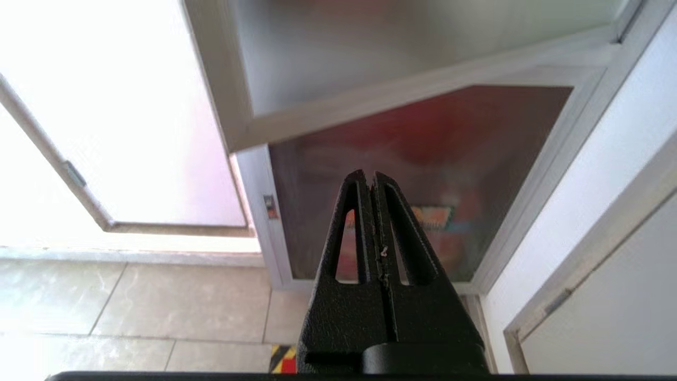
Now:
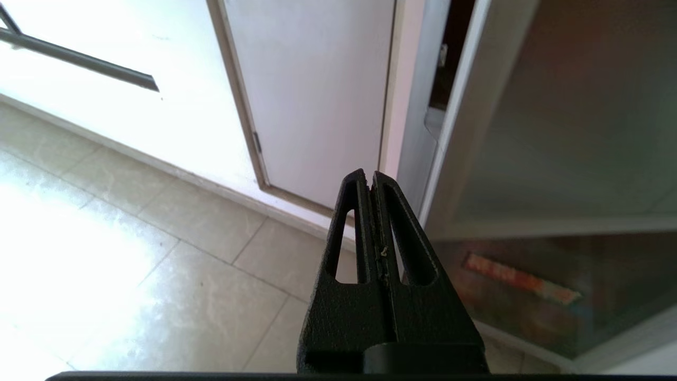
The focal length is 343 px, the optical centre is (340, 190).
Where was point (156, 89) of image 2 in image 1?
out of view
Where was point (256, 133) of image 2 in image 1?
[68, 162]
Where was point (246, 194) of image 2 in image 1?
[88, 245]
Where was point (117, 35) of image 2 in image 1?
out of view
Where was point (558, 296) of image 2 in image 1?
[435, 219]
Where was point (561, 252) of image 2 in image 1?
[419, 169]
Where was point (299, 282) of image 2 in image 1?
[184, 322]
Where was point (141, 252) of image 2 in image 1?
out of view
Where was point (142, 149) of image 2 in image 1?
out of view
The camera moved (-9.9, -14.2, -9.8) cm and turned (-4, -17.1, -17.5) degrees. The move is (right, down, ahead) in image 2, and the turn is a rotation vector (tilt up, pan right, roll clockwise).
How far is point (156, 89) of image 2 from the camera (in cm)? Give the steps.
Match in image 1: out of view, so can't triangulate
Depth ≈ 142.6 cm
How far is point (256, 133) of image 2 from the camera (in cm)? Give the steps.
Match in image 1: (68, 162)
Lens distortion: small
Corrected for the turn = (68, 162) rotated by (4, 17.1, 17.5) degrees = (223, 89)
Disparity in y = 89 - 133 = -44 px
Pixels from centre = 89 - 190 = -101 px
Depth = (focal length * move down - pixels from centre * move ahead) / disparity = (343 * (-14.2) - (-101) * (-9.8)) / (-44) = (-4870.6 - 989.8) / (-44) = -5860.4 / (-44) = 133.2 cm
